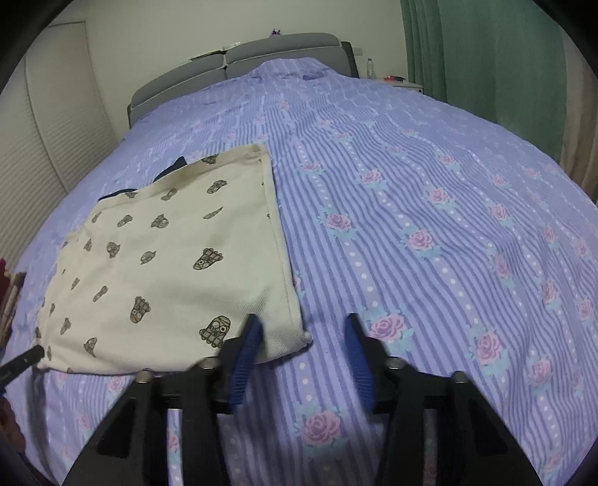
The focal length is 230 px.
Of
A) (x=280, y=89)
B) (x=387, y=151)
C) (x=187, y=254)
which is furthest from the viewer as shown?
(x=280, y=89)

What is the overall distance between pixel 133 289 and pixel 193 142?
1.097 feet

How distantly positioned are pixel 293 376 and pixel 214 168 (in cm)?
24.0

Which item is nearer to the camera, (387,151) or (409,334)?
(409,334)

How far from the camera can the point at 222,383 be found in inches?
2.67

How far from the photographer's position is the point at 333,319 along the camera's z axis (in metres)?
0.12

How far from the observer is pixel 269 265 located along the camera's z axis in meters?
0.15

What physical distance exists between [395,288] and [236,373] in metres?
0.10

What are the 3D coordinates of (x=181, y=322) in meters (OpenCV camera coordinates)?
(-0.080, 0.042, 0.133)

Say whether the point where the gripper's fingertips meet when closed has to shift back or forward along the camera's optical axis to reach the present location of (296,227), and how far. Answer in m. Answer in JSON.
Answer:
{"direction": "forward", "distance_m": 0.041}

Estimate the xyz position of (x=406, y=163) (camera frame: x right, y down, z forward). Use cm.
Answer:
(10.6, -9.6, 20.4)

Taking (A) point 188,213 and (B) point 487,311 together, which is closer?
(B) point 487,311

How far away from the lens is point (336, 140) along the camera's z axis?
0.825 ft

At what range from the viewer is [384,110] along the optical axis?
33.7 cm

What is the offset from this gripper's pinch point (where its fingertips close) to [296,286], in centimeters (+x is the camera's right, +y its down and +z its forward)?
(-0.5, -1.9, 0.9)

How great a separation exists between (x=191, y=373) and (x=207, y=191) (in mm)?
201

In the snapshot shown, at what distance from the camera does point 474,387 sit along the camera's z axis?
54 mm

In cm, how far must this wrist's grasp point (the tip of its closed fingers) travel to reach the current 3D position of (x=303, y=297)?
1.4

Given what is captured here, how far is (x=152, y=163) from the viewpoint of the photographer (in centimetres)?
33.6

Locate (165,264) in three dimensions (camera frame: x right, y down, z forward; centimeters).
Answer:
(-11.1, 0.6, 16.5)

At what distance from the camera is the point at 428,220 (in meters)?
0.16

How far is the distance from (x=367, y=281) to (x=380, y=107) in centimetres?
39.1

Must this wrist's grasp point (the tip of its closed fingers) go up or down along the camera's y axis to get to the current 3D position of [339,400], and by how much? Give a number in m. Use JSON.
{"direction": "down", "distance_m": 0.031}

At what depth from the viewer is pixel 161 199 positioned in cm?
23.2

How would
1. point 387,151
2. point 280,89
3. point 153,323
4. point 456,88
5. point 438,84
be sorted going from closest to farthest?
point 153,323, point 387,151, point 280,89, point 456,88, point 438,84

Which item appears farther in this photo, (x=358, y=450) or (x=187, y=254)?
(x=187, y=254)

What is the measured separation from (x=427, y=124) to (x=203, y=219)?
1.118 feet
